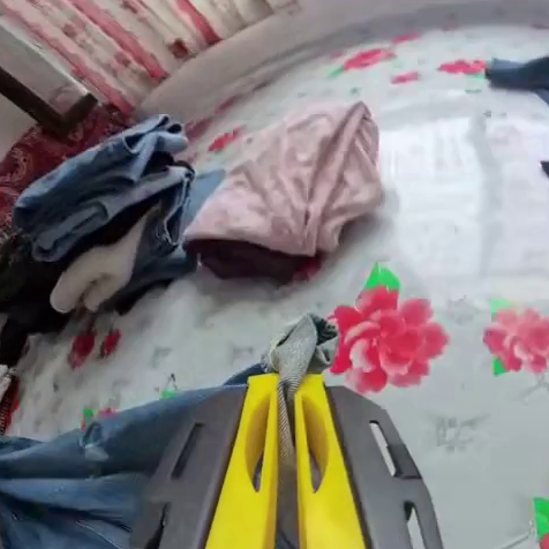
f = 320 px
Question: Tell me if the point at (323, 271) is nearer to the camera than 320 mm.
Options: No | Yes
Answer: No

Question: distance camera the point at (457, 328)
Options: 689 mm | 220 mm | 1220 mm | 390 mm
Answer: 390 mm

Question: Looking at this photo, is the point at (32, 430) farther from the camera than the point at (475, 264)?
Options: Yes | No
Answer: Yes

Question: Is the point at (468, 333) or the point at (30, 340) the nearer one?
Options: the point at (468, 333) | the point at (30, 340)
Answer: the point at (468, 333)

